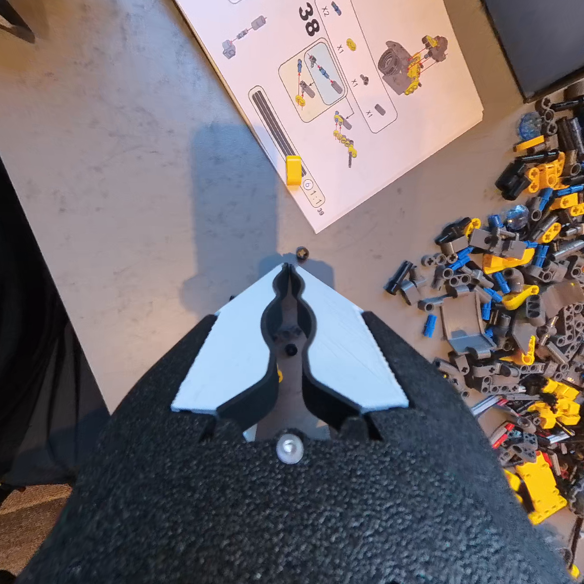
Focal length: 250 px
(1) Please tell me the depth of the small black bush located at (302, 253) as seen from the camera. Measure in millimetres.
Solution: 153 millimetres
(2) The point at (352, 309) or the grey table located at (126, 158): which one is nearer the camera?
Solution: the point at (352, 309)
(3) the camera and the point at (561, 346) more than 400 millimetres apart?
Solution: no
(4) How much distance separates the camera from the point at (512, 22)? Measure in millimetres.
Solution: 135 millimetres
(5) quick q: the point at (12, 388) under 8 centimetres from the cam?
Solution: no
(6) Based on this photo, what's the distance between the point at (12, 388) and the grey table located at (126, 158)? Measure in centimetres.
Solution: 21.6 centimetres
